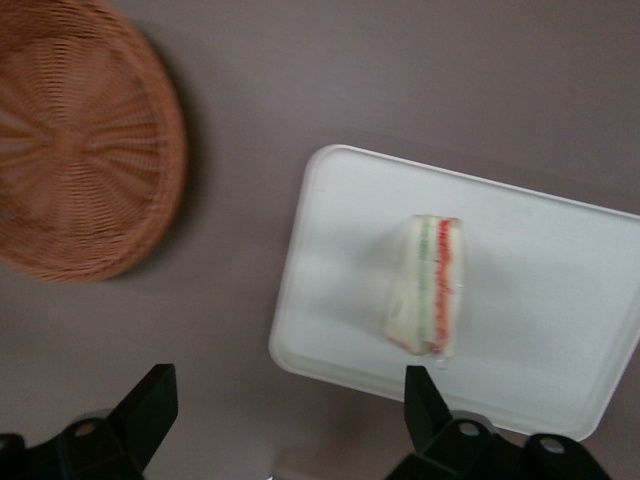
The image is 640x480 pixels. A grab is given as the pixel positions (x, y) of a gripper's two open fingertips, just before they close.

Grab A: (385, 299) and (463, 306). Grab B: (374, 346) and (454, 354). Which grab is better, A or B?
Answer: A

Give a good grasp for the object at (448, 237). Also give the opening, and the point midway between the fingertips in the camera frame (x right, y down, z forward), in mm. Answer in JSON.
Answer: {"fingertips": [[389, 282], [469, 296]], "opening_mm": 86, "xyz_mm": [114, 47, 414]}

